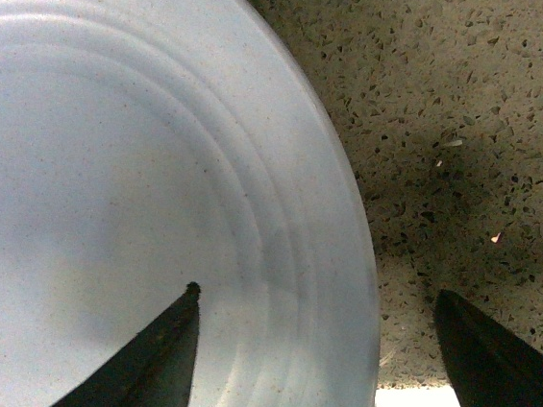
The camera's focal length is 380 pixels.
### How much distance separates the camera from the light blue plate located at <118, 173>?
4.8 inches.

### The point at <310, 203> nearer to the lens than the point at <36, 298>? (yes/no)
Yes.

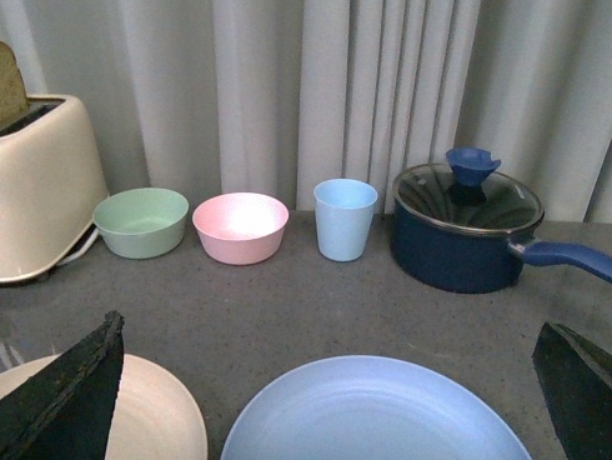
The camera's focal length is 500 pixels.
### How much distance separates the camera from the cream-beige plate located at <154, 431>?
15.2 inches.

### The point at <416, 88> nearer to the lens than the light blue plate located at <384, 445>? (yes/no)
No.

